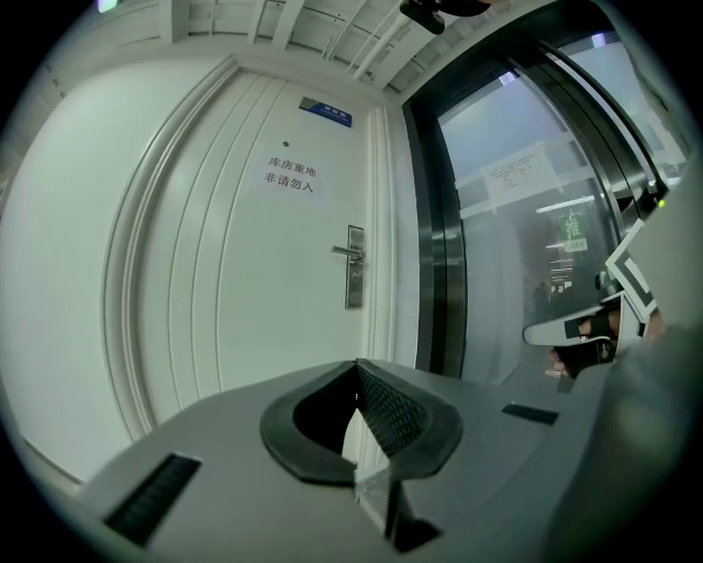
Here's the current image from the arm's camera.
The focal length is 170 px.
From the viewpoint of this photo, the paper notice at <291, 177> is 55 centimeters away.
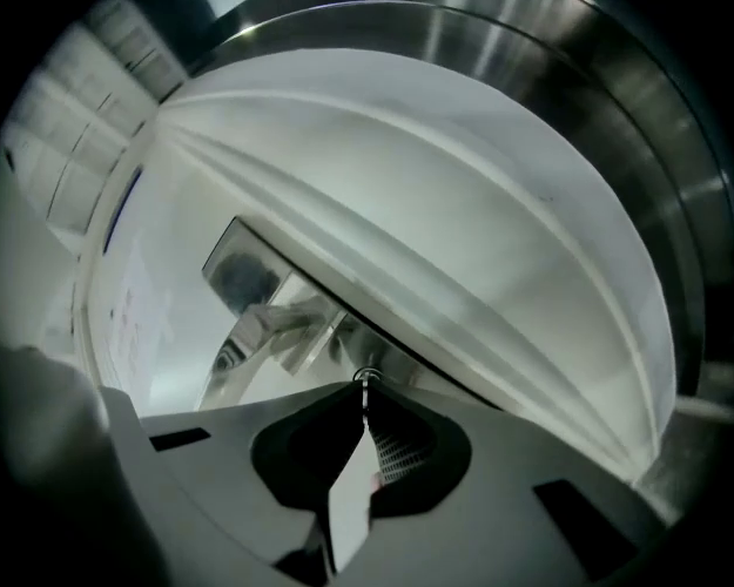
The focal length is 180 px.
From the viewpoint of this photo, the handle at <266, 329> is 8 centimeters away.
